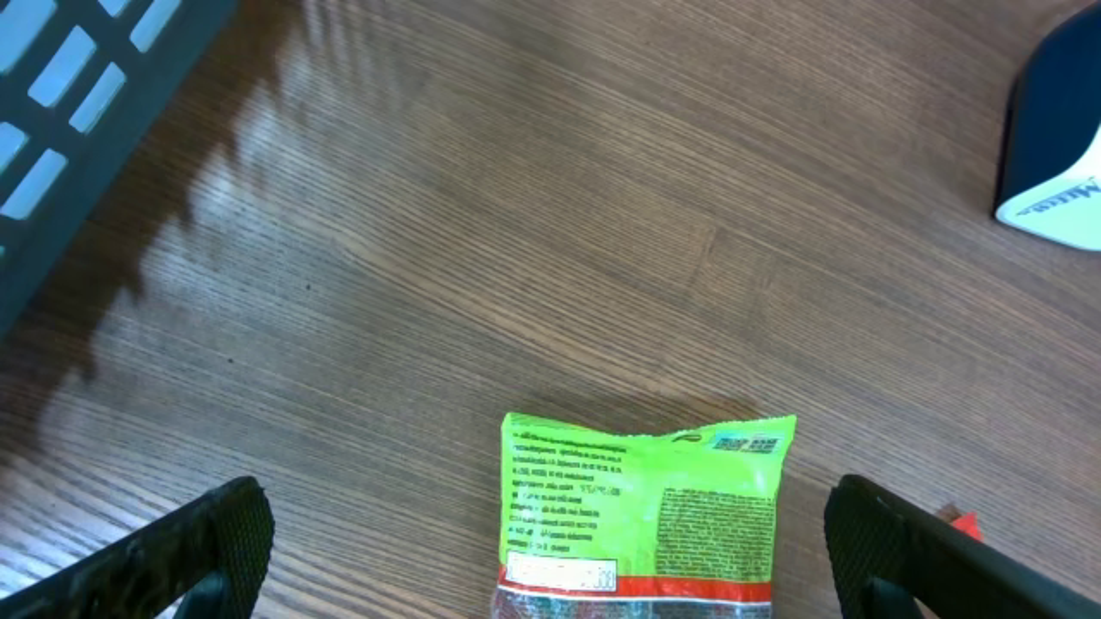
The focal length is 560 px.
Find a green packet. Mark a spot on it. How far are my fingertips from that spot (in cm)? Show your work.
Where the fingertips would meet: pixel (548, 508), depth ~ 9.5 cm
Green packet: pixel (640, 513), depth ~ 24.5 cm
Forward = object depth - fingertip depth = 24.5 - 9.5 = 15.0 cm
Right of the fingertips ~ 3.9 cm
Down from the fingertips ~ 5.5 cm
Distance = sqrt(forward**2 + right**2 + down**2) = sqrt(15.0**2 + 3.9**2 + 5.5**2) = 16.4 cm
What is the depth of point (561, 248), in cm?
27.4
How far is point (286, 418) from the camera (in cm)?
24.1
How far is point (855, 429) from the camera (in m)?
0.292
